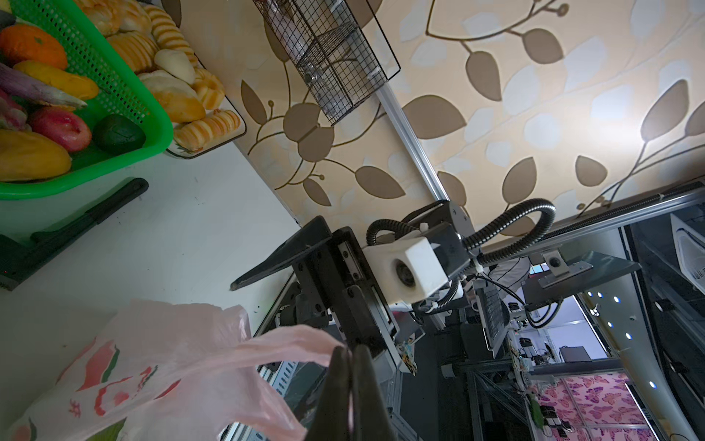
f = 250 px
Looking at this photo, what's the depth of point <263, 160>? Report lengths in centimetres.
77.4 cm
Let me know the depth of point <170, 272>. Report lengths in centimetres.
45.3 cm
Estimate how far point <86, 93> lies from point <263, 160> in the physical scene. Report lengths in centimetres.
40.5 cm
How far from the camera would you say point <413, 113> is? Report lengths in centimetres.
58.9 cm
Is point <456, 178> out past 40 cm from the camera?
yes
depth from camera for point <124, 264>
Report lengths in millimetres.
405 mm
